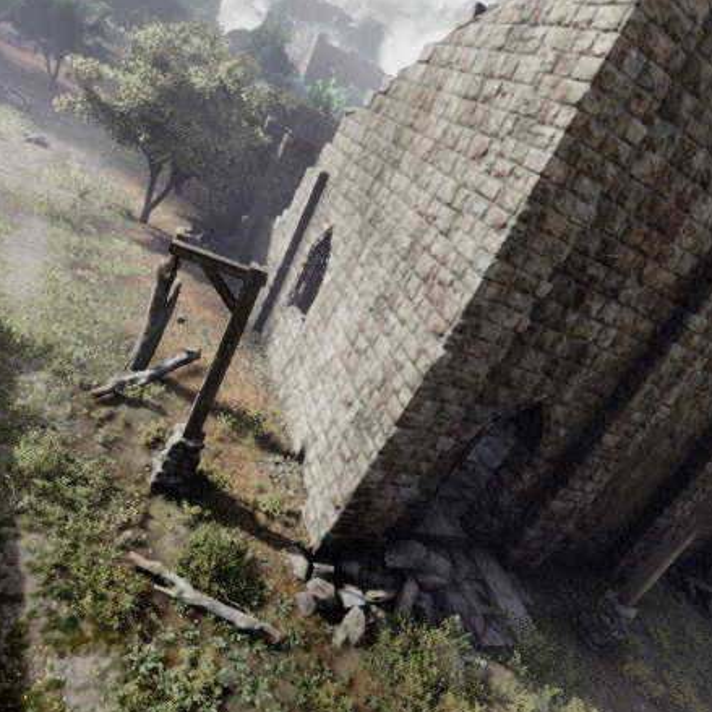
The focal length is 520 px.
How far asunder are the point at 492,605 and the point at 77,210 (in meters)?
20.2

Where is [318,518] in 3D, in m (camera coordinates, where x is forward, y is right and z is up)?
(10.65, -0.72, -3.24)

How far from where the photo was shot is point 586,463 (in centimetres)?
1135

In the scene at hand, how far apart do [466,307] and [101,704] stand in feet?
23.5

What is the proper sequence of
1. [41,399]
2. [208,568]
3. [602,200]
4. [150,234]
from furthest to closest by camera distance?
[150,234] → [41,399] → [208,568] → [602,200]

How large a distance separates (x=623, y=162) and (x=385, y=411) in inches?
220

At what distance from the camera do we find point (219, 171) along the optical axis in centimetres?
2097

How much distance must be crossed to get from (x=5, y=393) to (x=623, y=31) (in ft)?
40.3

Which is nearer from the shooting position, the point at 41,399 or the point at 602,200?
the point at 602,200

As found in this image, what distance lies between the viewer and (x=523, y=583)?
12748 mm

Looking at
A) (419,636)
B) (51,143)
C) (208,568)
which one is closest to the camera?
(208,568)

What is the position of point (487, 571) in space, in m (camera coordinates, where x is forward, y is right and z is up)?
(11.97, 3.04, -4.92)

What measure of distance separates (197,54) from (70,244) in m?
12.0

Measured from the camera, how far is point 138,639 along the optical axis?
7721 millimetres

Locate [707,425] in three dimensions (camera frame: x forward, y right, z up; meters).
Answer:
(12.77, 8.94, -1.75)

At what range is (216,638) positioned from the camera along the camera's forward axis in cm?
814

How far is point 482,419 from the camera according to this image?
10224mm

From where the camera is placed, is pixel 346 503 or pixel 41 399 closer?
pixel 346 503

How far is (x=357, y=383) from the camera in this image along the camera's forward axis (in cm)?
1123

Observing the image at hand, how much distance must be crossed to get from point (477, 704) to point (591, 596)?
20.3 ft

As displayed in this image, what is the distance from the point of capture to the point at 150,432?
11311 millimetres

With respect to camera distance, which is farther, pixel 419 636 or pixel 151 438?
pixel 151 438

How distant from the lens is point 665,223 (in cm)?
883
